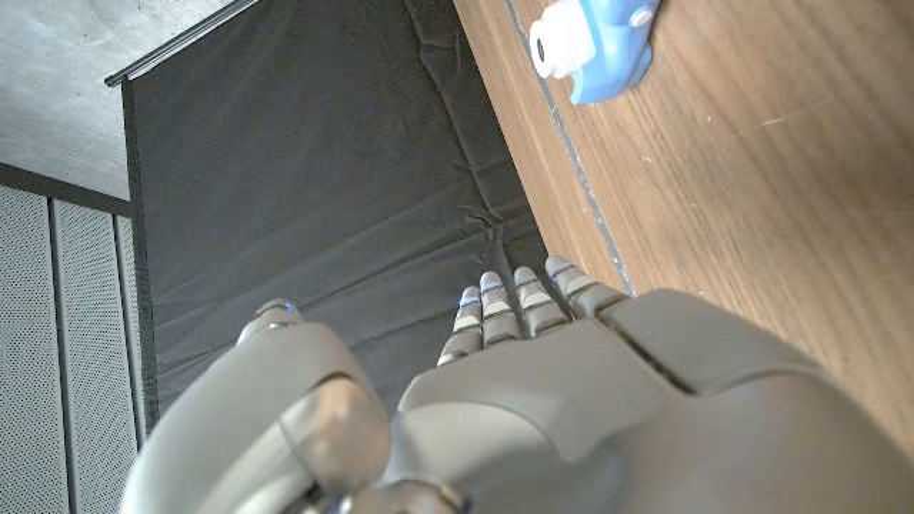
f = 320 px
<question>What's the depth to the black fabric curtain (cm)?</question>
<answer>66.1 cm</answer>
